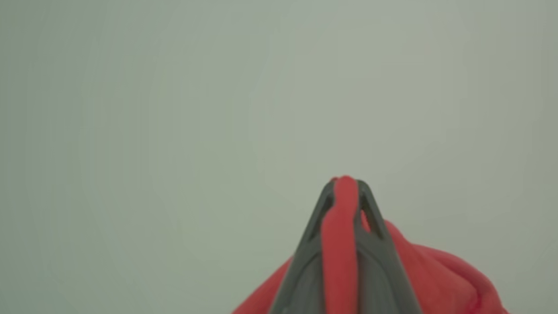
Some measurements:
Seen from the camera, the surface at (444, 111) lies at a depth of 42.7 centimeters.
In camera coordinates, the surface at (57, 246) has a depth of 40.7 centimeters.
From the viewpoint of this photo, the surface at (490, 193) is 42.7 centimeters away.
Seen from the camera, the surface at (502, 232) lies at a depth of 42.9 centimeters.
In this image, the depth of the surface at (100, 128) is roughly 40.7 centimeters.
